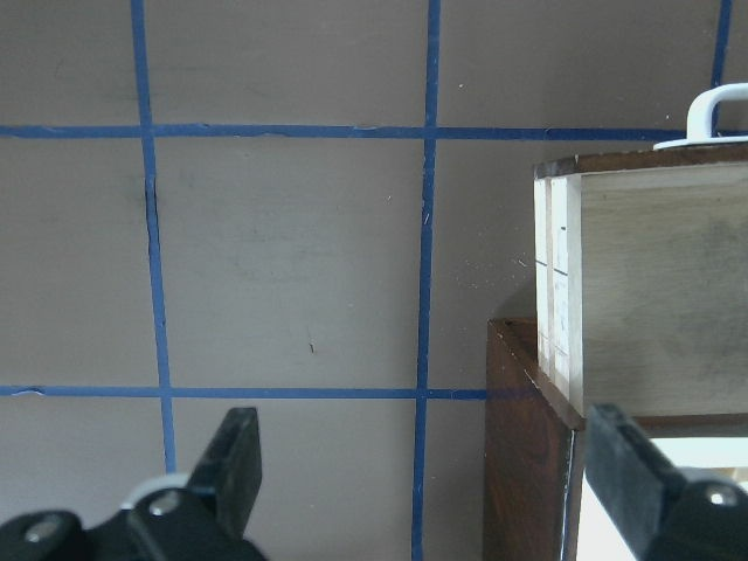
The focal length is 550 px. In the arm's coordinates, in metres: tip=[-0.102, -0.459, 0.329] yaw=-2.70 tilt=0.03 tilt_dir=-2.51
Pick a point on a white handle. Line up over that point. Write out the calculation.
White handle: at (731, 92)
Where the gripper would land: (393, 248)
Gap right in the picture ~ 0.191 m
Gap up in the picture ~ 0.110 m
Picture right, in the arm's axes = (cos(yaw), sin(yaw)) = (cos(-2.70), sin(-2.70)) = (-0.904, -0.427)
Picture up, in the arm's axes = (-sin(yaw), cos(yaw)) = (0.427, -0.904)
Move = gap right * picture right + gap up * picture up = 0.191 * (-0.904, -0.427) + 0.110 * (0.427, -0.904) = (-0.126, -0.181) m
Target = tip + move = (-0.102, -0.459) + (-0.126, -0.181) = (-0.228, -0.640) m
Distance to move = sqrt((-0.126)**2 + (-0.181)**2) = 0.221 m
Lined up before moving (within 0.02 m)? 0.221 >= 0.02, so no
